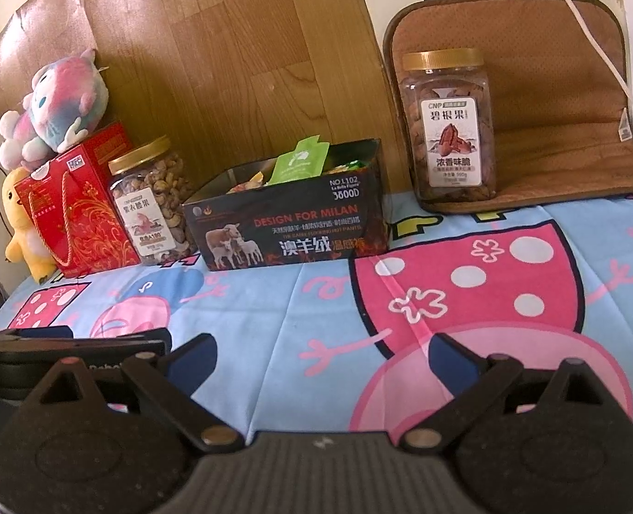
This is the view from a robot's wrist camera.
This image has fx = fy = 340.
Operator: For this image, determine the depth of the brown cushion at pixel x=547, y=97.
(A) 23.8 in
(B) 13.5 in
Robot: B
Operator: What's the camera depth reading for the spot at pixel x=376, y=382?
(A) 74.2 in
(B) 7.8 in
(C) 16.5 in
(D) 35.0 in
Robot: B
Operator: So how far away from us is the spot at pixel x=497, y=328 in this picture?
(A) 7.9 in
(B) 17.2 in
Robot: A
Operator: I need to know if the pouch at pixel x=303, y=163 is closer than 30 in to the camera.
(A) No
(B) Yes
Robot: B
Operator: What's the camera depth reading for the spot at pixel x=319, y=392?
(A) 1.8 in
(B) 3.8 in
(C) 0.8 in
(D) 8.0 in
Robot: D
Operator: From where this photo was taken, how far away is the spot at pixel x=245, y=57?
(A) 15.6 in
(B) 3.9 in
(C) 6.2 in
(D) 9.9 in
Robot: A
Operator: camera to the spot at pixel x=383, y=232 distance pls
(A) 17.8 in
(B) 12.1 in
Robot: B
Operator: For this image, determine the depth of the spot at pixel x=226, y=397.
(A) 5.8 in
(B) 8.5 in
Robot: B
